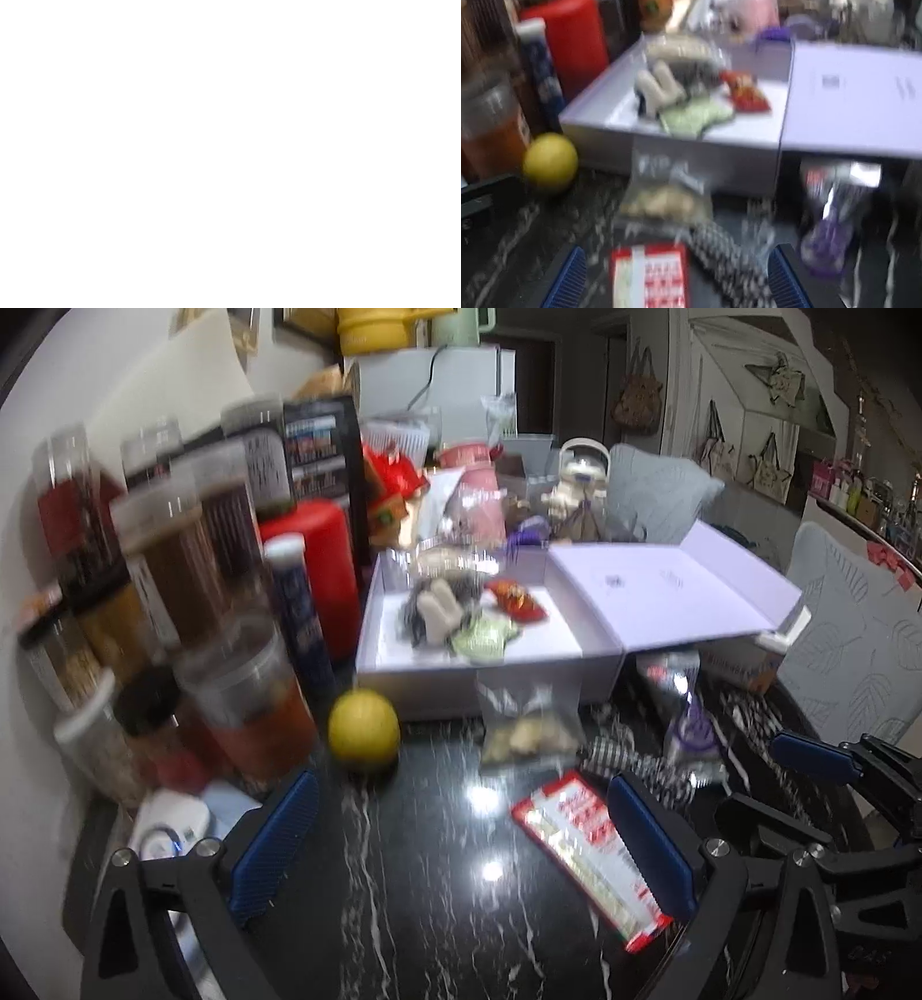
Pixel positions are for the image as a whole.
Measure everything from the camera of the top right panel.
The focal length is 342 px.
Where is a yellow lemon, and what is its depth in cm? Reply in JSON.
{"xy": [550, 162], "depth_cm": 30.8}
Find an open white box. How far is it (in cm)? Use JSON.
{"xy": [684, 145], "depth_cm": 29.6}
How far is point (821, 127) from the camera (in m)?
0.269
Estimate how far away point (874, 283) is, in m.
0.219
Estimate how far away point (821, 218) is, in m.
0.218
